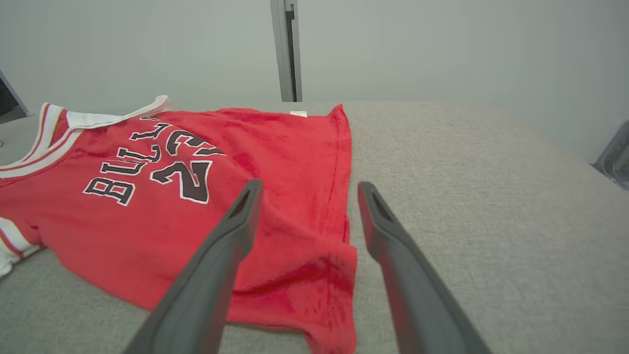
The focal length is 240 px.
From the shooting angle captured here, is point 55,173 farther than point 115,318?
Yes

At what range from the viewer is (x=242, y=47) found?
65.4 centimetres

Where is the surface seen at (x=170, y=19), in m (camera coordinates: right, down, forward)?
(-0.381, -0.409, 0.625)

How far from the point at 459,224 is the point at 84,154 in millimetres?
411

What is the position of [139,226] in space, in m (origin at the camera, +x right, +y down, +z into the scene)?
(-0.149, 0.046, 0.203)

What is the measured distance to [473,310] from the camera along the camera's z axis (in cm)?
15.0

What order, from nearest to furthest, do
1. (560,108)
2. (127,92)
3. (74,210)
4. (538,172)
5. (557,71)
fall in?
(74,210) < (538,172) < (557,71) < (560,108) < (127,92)

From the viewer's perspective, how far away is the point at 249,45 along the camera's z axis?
0.650 meters

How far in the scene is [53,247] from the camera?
0.181 meters

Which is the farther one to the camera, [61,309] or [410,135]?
[410,135]

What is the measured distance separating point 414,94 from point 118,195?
70.9cm

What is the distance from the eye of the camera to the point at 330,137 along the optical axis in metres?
0.299

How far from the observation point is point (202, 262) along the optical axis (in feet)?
0.220

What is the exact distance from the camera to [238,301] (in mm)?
154

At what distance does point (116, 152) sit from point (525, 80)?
912 millimetres

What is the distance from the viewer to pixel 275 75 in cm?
69.2

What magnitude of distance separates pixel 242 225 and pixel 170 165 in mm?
225

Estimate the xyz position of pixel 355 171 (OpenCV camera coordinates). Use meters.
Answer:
(0.043, -0.002, 0.252)

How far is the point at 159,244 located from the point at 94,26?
32.46 inches

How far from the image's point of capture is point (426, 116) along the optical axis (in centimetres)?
36.5

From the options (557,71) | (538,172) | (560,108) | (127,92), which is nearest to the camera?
(538,172)

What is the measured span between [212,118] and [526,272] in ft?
1.166
